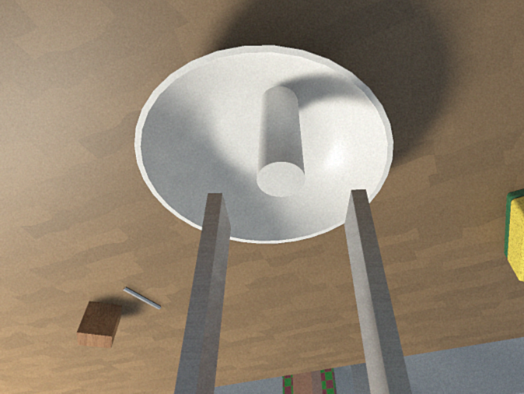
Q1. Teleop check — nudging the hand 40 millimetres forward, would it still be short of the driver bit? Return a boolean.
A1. True

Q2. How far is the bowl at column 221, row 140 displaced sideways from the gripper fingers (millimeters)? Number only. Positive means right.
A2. -39

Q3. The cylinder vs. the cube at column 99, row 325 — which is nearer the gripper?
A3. cylinder

